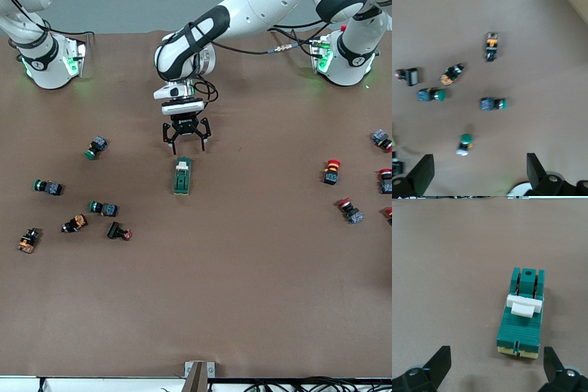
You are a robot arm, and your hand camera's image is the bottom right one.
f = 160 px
### What planar move lines the claw up with the load switch at (523, 322), no forward motion? Round it. Spell it out.
Three centimetres to the right, three centimetres up

### Give me the range from the camera to the load switch at (523, 322). Round it. Spell it out.
Seventeen centimetres

